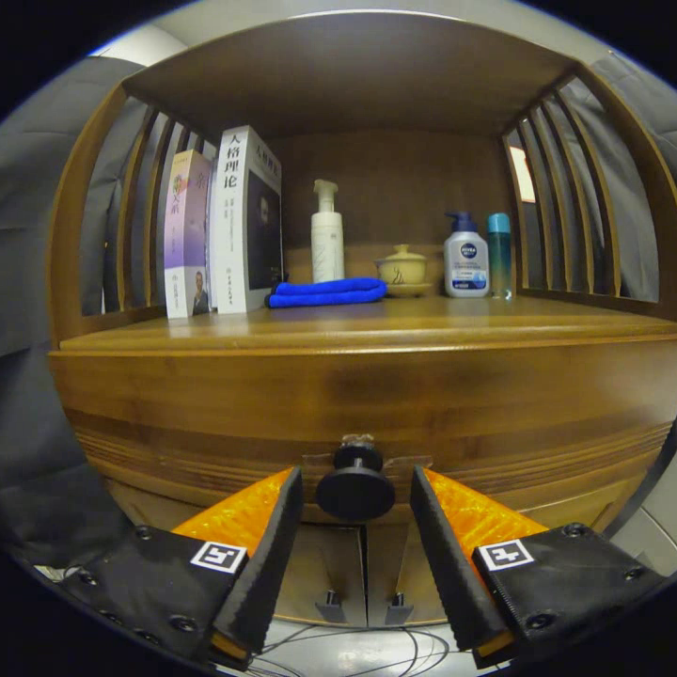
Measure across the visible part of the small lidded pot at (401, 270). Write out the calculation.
Physical size ≈ 7.0 cm
Opposite edges: (377, 275), (427, 267)
Size in the image = √((427 - 377)² + (275 - 267)²) = 51 px
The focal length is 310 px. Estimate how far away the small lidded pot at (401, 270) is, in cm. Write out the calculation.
Depth = focal length · physical size / size in the image = 310 · 7.0 / 51 = 42.5 cm
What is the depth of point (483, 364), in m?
0.158
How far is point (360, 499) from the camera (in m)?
0.131
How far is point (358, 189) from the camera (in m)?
0.454
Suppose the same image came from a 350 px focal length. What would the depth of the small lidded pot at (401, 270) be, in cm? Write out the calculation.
Depth = focal length · physical size / size in the image = 350 · 7.0 / 51 = 48.0 cm
